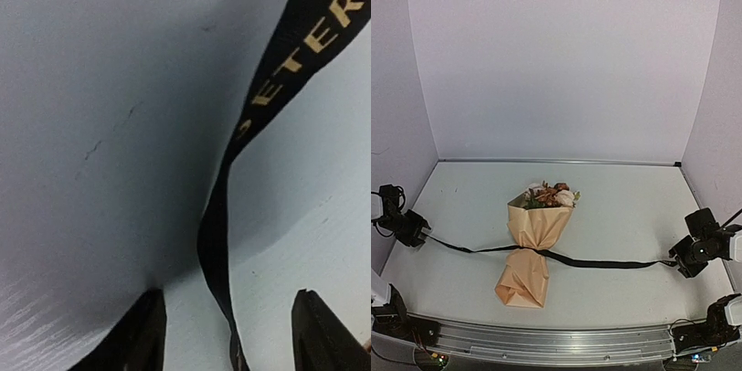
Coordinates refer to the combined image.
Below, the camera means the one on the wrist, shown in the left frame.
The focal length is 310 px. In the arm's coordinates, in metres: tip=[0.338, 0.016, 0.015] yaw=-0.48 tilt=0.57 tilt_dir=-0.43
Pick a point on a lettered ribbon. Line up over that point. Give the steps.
Lettered ribbon: pixel (314, 33)
Going straight down, the gripper lands at: (212, 276)
Gap right in the picture ≈ 0.036 m
Gap up in the picture ≈ 0.081 m
Picture right, in the arm's axes = (cos(yaw), sin(yaw)) = (cos(-0.48), sin(-0.48)) = (0.887, -0.462)
Picture up, in the arm's axes = (-sin(yaw), cos(yaw)) = (0.462, 0.887)
Move = gap right · picture right + gap up · picture up = 0.036 · (0.887, -0.462) + 0.081 · (0.462, 0.887) = (0.069, 0.055) m
Target = tip + move = (0.338, 0.016) + (0.069, 0.055) = (0.407, 0.071) m
Distance to move = √(0.069² + 0.055²) = 0.088 m
Lined up to begin with (within 0.02 m)? 0.088 ≥ 0.02, so no
